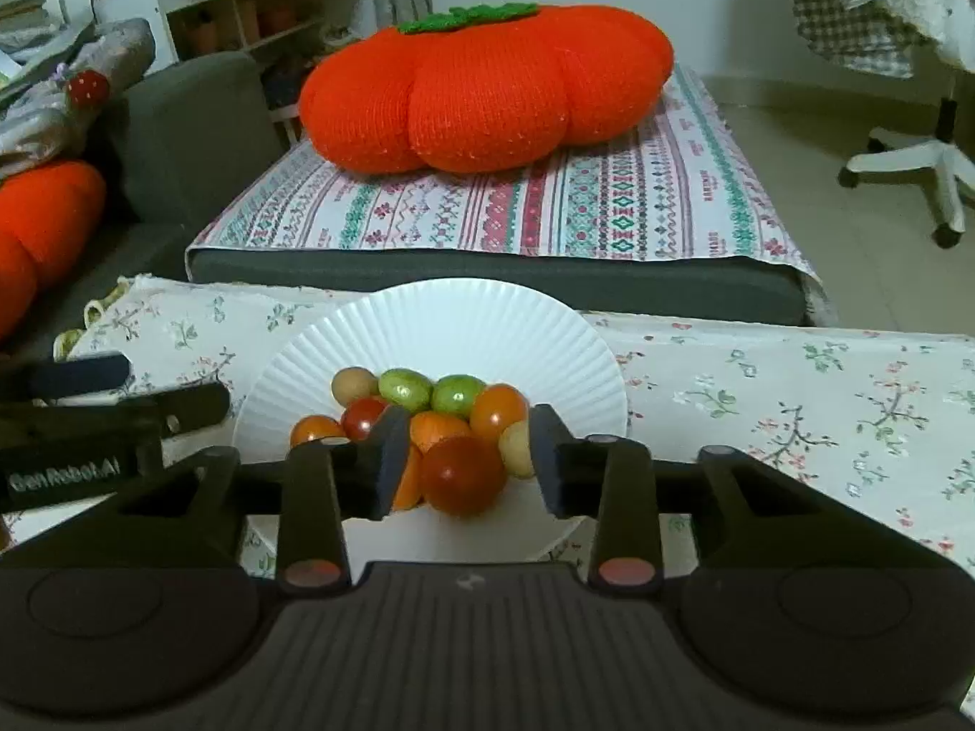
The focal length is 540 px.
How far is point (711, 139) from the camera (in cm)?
47.0
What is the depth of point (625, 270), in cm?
38.2
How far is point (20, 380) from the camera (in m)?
0.175
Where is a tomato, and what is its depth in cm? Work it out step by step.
Location: (463, 474)
Edges: (423, 493), (502, 462)
Size in pixels = sqrt((502 - 423)^2 + (493 - 462)^2) = 85 px
True size: about 4.0 cm
Distance from the camera = focal length * true size / size in pixels = 540 * 4.0 / 85 = 25.4 cm
